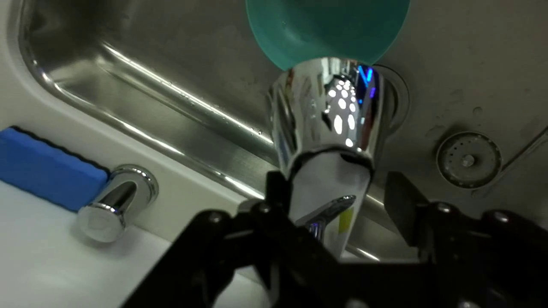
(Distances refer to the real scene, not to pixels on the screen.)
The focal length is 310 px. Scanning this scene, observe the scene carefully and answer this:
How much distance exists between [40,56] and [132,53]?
0.378ft

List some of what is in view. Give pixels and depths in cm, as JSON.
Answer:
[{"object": "chrome knob", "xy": [115, 205], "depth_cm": 29.7}]

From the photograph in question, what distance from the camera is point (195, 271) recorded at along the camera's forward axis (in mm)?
88

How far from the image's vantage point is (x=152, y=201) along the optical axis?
1.117ft

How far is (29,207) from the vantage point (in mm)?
314

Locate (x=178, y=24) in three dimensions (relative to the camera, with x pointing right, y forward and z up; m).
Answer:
(-0.129, 0.410, 0.172)

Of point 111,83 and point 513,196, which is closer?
point 111,83

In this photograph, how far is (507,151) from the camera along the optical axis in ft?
1.510

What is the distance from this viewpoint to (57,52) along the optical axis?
33.4 centimetres

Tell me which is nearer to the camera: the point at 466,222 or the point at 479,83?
the point at 466,222

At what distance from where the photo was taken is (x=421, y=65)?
1.367 ft

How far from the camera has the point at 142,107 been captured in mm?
374

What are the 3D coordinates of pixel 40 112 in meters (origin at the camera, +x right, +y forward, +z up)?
(-0.233, 0.309, 0.042)

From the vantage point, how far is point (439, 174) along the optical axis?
0.482m

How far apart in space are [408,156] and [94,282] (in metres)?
0.426

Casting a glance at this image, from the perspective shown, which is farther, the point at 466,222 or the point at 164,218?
the point at 164,218

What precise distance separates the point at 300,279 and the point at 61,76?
1.168 ft

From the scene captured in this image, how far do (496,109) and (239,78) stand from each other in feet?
1.177
